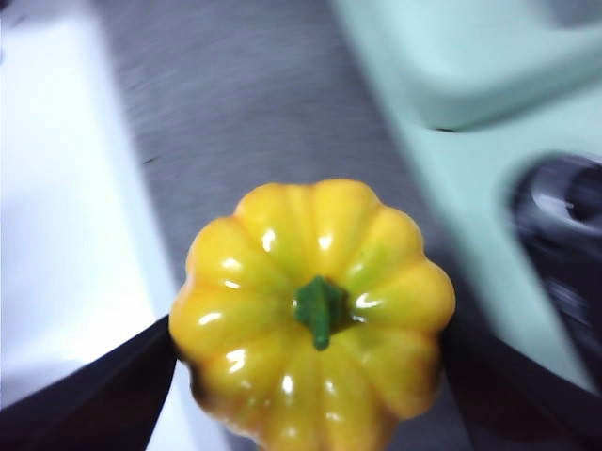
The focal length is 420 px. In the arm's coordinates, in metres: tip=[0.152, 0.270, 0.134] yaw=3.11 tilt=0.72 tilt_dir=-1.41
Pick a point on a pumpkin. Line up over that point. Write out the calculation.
Pumpkin: pixel (314, 315)
Spot straight below the gripper: (311, 325)
Error right in the image ≈ 0.004 m
Error up in the image ≈ -0.001 m
Image right, in the arm's axes = (cos(yaw), sin(yaw)) = (cos(3.11), sin(3.11)) = (-1.000, 0.032)
Image up, in the arm's axes = (-sin(yaw), cos(yaw)) = (-0.032, -1.000)
Move = error right × image right + error up × image up = 0.004 × (-1.000, 0.032) + (-0.001) × (-0.032, -1.000) = (-0.004, 0.001) m
Target = tip + move = (0.152, 0.270) + (-0.004, 0.001) = (0.148, 0.271) m
Distance to move = √((-0.004)² + 0.001²) = 0.004 m
Lined up before the move (within 0.02 m)? 0.004 < 0.02, so yes
